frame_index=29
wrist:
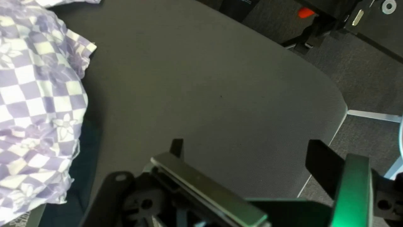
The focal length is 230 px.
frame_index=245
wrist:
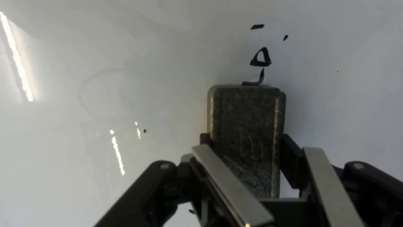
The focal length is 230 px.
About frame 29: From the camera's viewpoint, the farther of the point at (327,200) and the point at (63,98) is the point at (327,200).
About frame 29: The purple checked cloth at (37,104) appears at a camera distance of 22 cm.
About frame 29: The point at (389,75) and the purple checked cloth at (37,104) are 132 cm apart.
